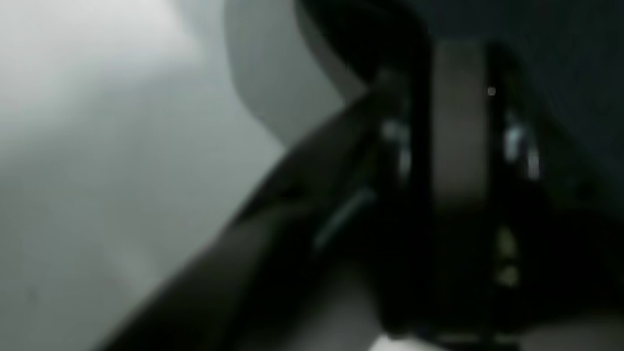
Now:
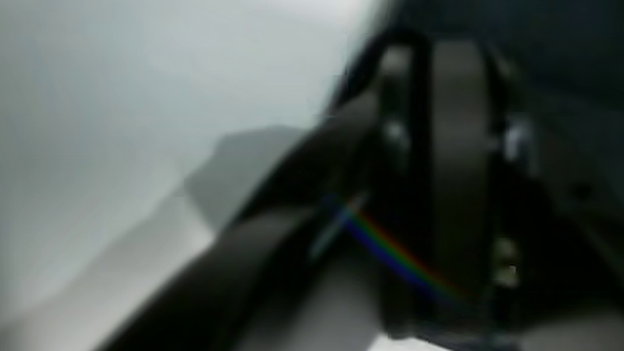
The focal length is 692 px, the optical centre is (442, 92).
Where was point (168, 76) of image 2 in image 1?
out of view
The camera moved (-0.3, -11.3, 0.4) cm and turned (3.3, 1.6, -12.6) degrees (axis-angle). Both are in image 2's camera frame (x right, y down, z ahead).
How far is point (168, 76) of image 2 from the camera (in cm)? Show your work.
Same point in image 1: out of view, so can't triangulate
Depth by eye ≈ 17.7 cm
